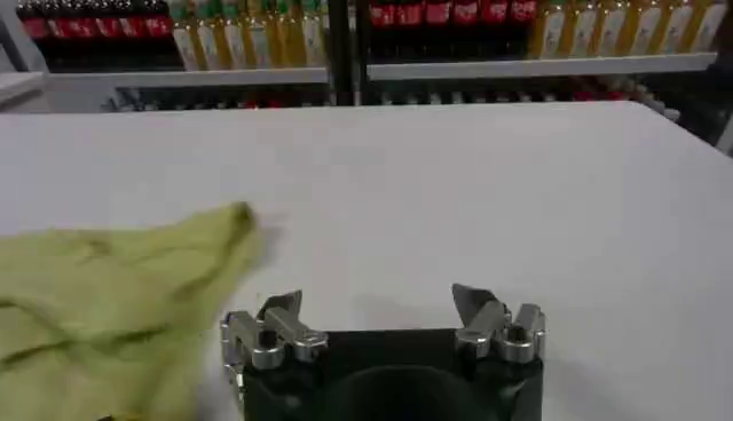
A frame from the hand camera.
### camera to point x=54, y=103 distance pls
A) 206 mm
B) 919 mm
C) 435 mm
B

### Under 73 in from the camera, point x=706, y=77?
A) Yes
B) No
A

